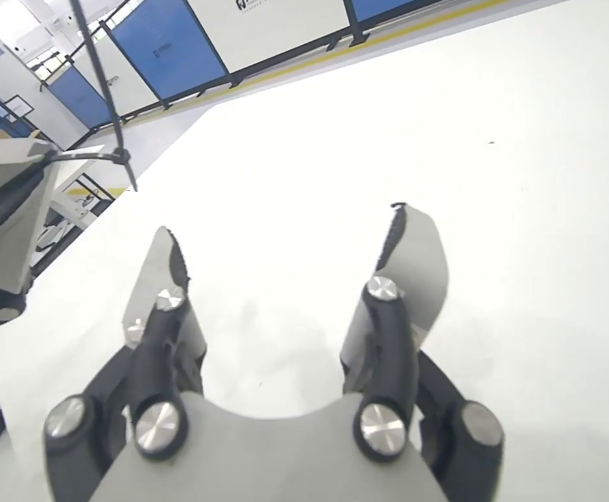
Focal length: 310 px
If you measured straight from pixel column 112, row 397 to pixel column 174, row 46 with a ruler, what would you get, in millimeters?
Somewhere around 3458mm.
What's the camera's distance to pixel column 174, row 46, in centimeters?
Maybe 258.2cm.
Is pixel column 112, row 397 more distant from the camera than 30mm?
yes
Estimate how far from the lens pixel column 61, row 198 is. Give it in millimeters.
About 1206mm.
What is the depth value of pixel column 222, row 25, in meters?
2.263m, roughly.
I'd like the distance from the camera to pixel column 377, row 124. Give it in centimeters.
Pixel column 377, row 124 sits about 30.3cm away.
